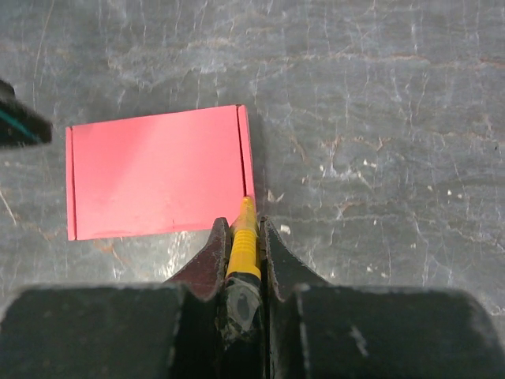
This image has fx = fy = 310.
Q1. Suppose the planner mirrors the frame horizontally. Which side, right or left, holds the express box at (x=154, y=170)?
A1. Right.

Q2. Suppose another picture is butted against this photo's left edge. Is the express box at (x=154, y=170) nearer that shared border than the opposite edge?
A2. Yes.

